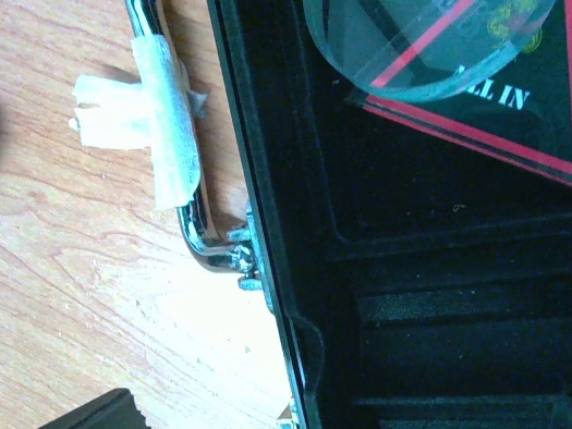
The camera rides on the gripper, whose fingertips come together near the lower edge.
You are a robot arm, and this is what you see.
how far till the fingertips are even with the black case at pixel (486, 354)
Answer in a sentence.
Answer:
Moving straight along its axis, the tool tip reaches the level of the black case at pixel (486, 354) after 1.1 inches.
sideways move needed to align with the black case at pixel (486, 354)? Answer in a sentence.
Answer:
Seen from the wrist camera, the black case at pixel (486, 354) is offset from the fingertips by 1.6 inches to the right.
